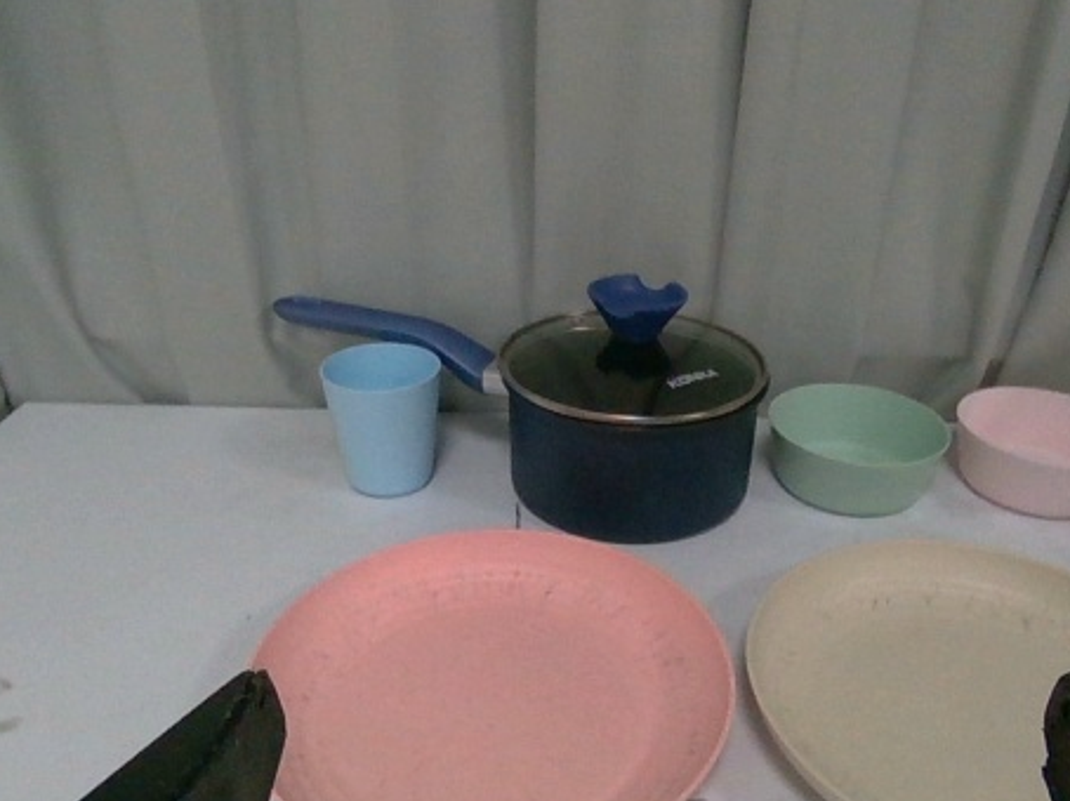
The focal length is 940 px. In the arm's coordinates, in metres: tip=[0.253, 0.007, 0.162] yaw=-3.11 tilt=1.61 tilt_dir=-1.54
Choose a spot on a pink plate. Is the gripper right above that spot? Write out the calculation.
Pink plate: at (491, 698)
Spot straight below the gripper: below the picture
Error right in the picture ~ -0.034 m
Error up in the picture ~ 0.278 m
Picture right, in the arm's axes = (cos(yaw), sin(yaw)) = (cos(-3.11), sin(-3.11)) = (-1.000, -0.032)
Picture up, in the arm's axes = (-sin(yaw), cos(yaw)) = (0.032, -1.000)
Move = error right * picture right + error up * picture up = -0.034 * (-1.000, -0.032) + 0.278 * (0.032, -1.000) = (0.043, -0.277) m
Target = tip + move = (0.253, 0.007) + (0.043, -0.277) = (0.296, -0.270) m
Length of the move = sqrt(0.043**2 + (-0.277)**2) = 0.280 m
Lined up (within 0.02 m)? 0.280 >= 0.02, so no
